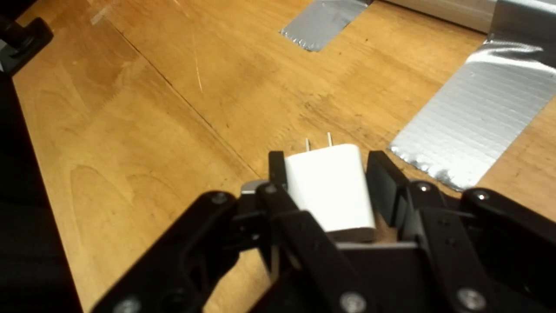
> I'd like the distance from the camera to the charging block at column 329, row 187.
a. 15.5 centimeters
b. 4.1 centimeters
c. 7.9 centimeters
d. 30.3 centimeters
a
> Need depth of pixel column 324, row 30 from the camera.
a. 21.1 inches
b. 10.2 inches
b
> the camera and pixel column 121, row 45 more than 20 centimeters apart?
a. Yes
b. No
a
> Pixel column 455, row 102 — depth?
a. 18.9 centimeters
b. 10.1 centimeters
a
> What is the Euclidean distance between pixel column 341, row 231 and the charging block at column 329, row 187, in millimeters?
21 millimeters
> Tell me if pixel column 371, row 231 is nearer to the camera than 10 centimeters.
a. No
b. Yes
a
